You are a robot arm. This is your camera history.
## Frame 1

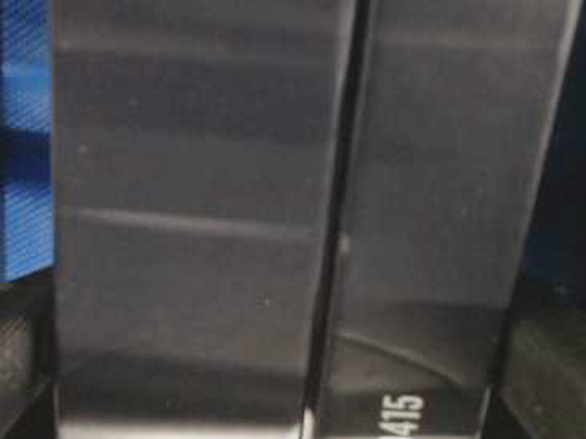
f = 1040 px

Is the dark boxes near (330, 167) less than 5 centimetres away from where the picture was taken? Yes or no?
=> No
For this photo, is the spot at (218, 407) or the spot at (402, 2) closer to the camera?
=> The spot at (402, 2)
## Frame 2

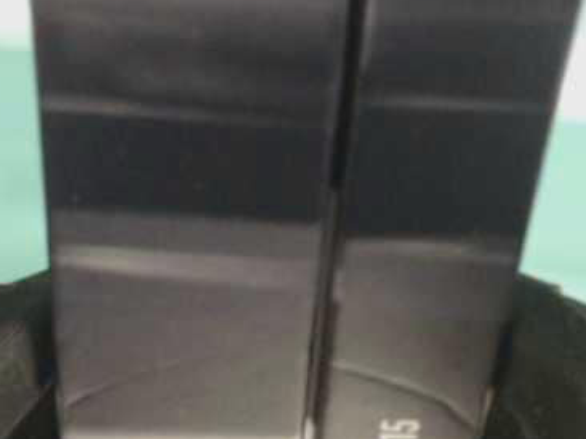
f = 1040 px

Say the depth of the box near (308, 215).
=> 10.6 centimetres
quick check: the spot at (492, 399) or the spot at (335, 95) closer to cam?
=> The spot at (335, 95)
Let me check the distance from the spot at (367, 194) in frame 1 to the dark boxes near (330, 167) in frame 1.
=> 0.5 centimetres
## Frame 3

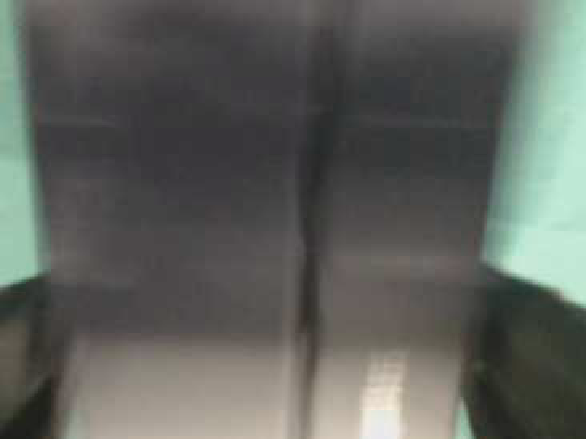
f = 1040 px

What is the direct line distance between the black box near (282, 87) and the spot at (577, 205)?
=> 14.0 centimetres
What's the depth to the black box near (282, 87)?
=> 10.2 centimetres
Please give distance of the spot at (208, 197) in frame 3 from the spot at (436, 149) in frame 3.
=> 2.4 centimetres
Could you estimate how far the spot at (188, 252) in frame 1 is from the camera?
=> 10.4 centimetres
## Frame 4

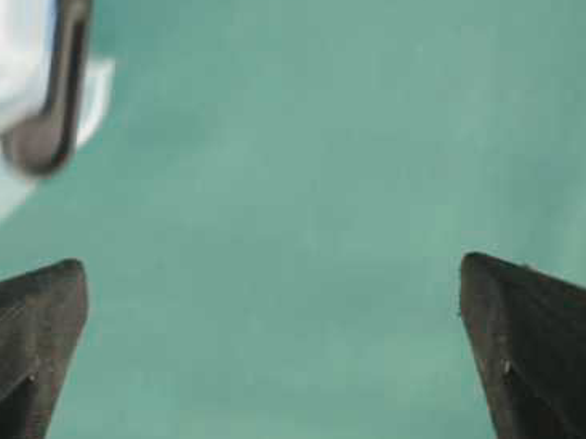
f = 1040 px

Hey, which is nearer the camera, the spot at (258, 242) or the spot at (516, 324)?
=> The spot at (516, 324)
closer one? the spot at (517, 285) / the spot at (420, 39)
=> The spot at (517, 285)
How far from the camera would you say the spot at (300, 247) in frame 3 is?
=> 11.4 centimetres
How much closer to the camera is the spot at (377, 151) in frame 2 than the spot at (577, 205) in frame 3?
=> 12.4 centimetres
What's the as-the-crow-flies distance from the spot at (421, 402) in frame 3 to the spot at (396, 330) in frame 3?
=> 1.2 centimetres
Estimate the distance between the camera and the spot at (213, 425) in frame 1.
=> 11.5 centimetres
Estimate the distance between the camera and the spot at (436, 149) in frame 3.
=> 10.6 centimetres
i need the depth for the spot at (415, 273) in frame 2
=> 11.0 centimetres
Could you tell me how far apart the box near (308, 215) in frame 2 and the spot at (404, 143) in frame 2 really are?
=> 1.2 centimetres
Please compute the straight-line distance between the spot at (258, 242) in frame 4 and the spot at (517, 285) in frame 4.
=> 26.8 centimetres
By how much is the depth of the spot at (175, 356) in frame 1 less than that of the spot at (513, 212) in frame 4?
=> 27.8 centimetres
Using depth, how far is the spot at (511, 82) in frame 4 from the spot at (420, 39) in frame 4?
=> 3.6 centimetres
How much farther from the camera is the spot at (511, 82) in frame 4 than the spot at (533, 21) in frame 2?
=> 28.1 centimetres
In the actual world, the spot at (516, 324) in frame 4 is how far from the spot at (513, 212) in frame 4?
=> 26.2 centimetres
